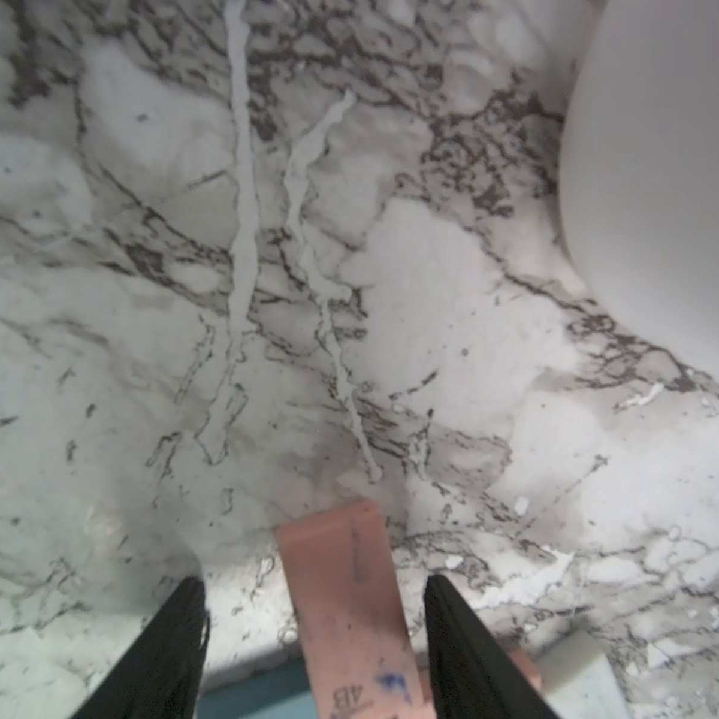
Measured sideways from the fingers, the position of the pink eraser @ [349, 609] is 1 cm to the right.
